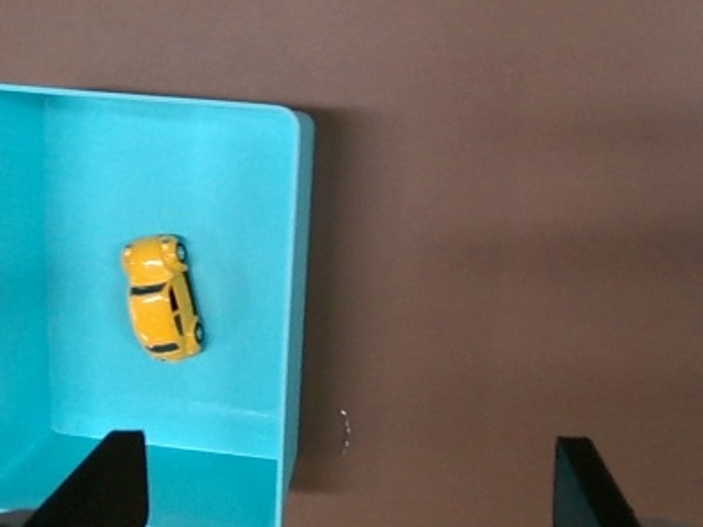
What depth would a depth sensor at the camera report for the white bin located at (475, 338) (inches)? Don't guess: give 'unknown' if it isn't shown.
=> unknown
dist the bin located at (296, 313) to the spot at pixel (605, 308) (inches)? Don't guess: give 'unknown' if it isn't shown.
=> 9.7
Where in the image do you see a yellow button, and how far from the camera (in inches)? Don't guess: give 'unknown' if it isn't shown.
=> unknown
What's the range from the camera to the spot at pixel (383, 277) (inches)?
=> 22.3
